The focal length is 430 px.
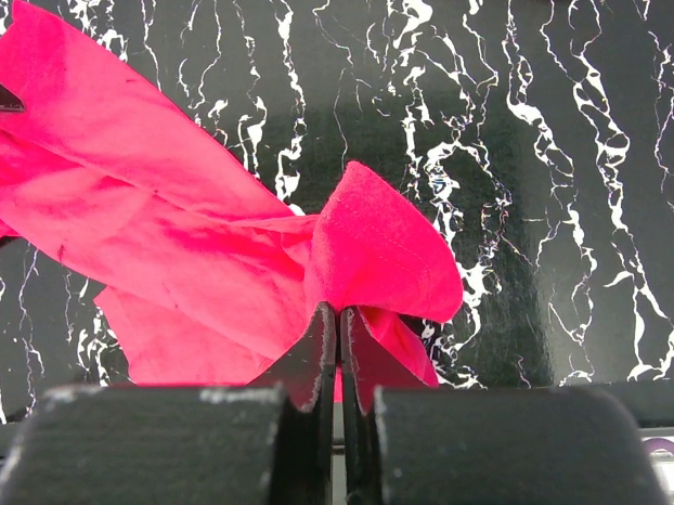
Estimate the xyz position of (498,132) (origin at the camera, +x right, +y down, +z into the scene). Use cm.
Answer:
(14.1, -10.4, 36.7)

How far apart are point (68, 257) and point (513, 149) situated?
41.8cm

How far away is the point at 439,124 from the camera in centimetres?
37.7

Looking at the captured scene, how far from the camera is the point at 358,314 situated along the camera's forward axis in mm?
132

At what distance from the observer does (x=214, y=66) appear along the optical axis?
42.1 cm

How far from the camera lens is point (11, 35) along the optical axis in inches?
18.04

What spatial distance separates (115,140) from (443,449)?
0.468 metres

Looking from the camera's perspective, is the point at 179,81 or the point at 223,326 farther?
the point at 179,81

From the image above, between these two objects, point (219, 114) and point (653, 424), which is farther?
point (219, 114)

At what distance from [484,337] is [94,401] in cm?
35.3

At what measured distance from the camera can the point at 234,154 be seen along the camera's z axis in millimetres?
407

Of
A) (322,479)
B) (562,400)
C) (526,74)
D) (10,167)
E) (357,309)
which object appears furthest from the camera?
(10,167)

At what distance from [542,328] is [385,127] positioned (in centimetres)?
22.0

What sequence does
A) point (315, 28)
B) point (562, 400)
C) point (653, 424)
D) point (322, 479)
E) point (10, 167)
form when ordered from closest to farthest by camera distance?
point (562, 400), point (322, 479), point (653, 424), point (315, 28), point (10, 167)

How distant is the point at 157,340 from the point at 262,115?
0.770 ft

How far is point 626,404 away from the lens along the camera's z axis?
12.89 inches

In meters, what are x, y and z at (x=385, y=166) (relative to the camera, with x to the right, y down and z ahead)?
(0.043, -0.077, 0.381)

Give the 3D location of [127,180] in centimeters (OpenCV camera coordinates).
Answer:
(-20.0, -6.9, 40.6)

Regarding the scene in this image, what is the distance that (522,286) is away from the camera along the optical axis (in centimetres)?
35.0

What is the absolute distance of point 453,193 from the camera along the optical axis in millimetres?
368

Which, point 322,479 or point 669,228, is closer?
point 322,479

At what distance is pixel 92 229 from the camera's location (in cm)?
39.9

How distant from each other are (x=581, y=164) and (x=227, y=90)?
1.083ft
